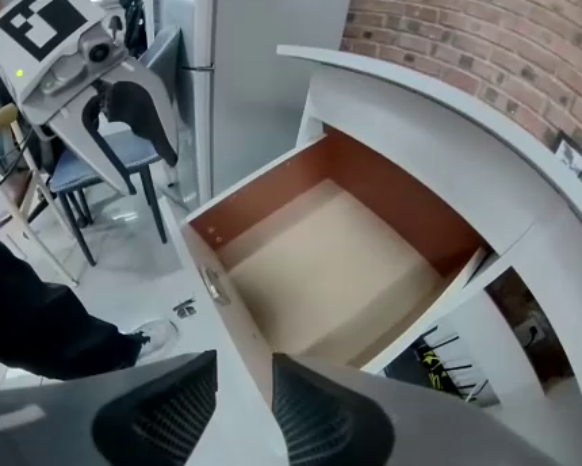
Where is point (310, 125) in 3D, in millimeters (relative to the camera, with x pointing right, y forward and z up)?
(36, 321, 173)

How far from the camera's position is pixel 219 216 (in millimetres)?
303

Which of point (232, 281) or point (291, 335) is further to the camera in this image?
point (232, 281)

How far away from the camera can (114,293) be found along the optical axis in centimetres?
57.7

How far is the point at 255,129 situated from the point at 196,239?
56.0 centimetres

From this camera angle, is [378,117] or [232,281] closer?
[378,117]

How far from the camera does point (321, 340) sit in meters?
0.26

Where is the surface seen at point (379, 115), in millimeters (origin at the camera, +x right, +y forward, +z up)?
(106, 224, 135)

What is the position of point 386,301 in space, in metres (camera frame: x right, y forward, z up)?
(0.141, 0.283, -0.095)

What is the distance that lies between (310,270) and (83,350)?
19.87 inches

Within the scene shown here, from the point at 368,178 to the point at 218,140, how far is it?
1.645ft

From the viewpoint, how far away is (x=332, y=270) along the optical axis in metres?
0.32

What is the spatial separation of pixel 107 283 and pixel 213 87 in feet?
2.66

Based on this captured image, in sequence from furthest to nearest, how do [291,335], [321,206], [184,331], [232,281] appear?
[184,331]
[321,206]
[232,281]
[291,335]

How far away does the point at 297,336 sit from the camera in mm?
266

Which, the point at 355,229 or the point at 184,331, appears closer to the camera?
the point at 355,229

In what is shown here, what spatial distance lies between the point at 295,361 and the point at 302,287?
22.1 centimetres

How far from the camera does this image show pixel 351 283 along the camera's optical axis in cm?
30.3

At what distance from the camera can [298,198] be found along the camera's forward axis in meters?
0.40

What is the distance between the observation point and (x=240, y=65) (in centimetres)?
49.7

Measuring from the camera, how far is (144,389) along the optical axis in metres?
0.05

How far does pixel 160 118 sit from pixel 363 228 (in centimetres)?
32.6

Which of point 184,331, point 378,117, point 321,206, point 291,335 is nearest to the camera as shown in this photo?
point 378,117
